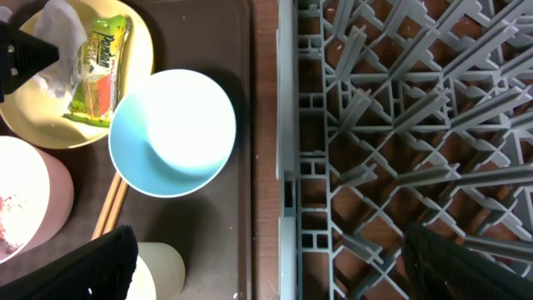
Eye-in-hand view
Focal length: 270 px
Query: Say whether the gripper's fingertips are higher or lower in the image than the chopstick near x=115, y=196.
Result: In the image, the gripper's fingertips appear lower than the chopstick near x=115, y=196.
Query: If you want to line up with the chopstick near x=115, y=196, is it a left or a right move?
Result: Left, that's it.
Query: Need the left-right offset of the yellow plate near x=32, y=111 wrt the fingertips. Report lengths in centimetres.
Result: About 26.8cm to the left, I think.
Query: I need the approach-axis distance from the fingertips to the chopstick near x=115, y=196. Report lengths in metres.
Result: About 0.160m.
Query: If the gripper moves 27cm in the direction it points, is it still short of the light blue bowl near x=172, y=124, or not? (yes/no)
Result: No.
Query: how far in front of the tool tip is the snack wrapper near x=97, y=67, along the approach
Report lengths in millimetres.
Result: That'd be 239mm.
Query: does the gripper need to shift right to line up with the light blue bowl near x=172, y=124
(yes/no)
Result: No.
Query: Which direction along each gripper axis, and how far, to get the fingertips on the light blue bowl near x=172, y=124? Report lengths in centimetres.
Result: It's 9.9cm to the left, 2.5cm down and 20.1cm forward.
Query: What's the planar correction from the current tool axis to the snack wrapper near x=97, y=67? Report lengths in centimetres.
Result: To line the gripper up with the snack wrapper near x=97, y=67 in its own frame, it should move 19.0cm to the left and 2.9cm up.
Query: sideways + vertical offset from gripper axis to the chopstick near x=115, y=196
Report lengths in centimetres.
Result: The in-plane displacement from the gripper axis to the chopstick near x=115, y=196 amounts to 15.5cm to the left and 8.9cm down.
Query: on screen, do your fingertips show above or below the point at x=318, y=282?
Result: The fingertips appear above the point at x=318, y=282 in the photo.
